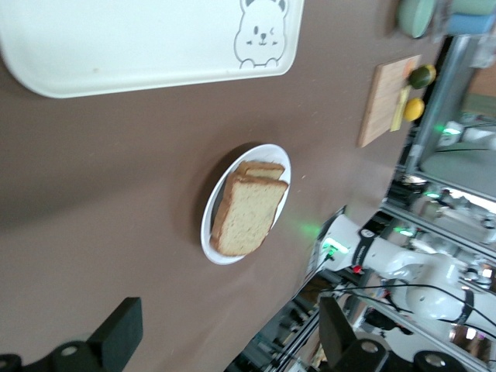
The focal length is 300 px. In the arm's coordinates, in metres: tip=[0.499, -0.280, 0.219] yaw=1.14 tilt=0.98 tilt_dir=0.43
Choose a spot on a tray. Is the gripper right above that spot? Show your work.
Tray: at (117, 46)
Going straight down, the gripper lands at: (60, 163)
Gap right in the image ≈ 0.085 m
Gap up in the image ≈ 0.088 m
Image right, in the arm's axes = (cos(yaw), sin(yaw)) = (cos(1.14), sin(1.14)) = (0.418, 0.909)
Image up, in the arm's axes = (-sin(yaw), cos(yaw)) = (-0.909, 0.418)
Move = gap right · image right + gap up · image up = 0.085 · (0.418, 0.909) + 0.088 · (-0.909, 0.418) = (-0.044, 0.114) m
Goal = tip + move = (0.499, -0.280) + (-0.044, 0.114) = (0.455, -0.166) m
Length of the move = √((-0.044)² + 0.114²) = 0.122 m
Lined up (within 0.02 m)? 0.122 ≥ 0.02, so no
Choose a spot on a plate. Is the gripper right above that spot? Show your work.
Plate: at (207, 232)
Going straight down, the gripper lands at: (60, 163)
Gap right in the image ≈ 0.141 m
Gap up in the image ≈ -0.188 m
Image right, in the arm's axes = (cos(yaw), sin(yaw)) = (cos(1.14), sin(1.14)) = (0.418, 0.909)
Image up, in the arm's axes = (-sin(yaw), cos(yaw)) = (-0.909, 0.418)
Move = gap right · image right + gap up · image up = 0.141 · (0.418, 0.909) + (-0.188) · (-0.909, 0.418) = (0.230, 0.050) m
Goal = tip + move = (0.499, -0.280) + (0.230, 0.050) = (0.729, -0.230) m
Length of the move = √(0.230² + 0.050²) = 0.235 m
Lined up (within 0.02 m)? 0.235 ≥ 0.02, so no
